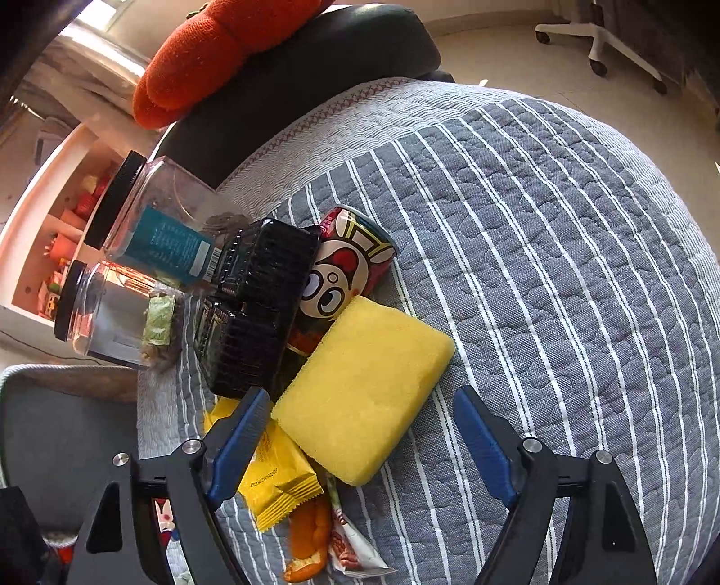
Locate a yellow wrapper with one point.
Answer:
(274,477)

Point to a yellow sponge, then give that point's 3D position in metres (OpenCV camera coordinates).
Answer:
(364, 396), at (0.001, 0.036, 0.122)

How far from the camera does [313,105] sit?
278 millimetres

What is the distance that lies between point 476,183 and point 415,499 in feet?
0.687

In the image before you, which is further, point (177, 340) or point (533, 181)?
point (177, 340)

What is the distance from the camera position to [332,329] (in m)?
0.142

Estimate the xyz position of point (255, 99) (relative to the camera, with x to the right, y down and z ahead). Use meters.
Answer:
(-0.135, -0.278, 0.255)

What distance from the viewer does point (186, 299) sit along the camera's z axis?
296 millimetres

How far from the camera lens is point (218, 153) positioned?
30.7cm

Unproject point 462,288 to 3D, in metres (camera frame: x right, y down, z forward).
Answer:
(0.061, -0.017, 0.159)

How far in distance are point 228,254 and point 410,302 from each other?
12.6 cm

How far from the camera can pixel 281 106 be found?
0.271 meters

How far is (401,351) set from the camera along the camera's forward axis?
0.412 feet

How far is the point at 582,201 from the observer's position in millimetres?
130

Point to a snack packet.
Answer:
(354, 549)

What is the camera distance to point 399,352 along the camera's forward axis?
0.126 m

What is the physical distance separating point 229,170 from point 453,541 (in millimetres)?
478

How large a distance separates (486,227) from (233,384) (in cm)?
17.9

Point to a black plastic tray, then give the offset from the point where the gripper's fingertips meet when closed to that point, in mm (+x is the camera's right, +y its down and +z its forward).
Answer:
(256,306), offset (-56, -42, 9)

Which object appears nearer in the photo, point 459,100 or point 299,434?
point 299,434

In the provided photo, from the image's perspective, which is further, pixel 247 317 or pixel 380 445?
pixel 247 317
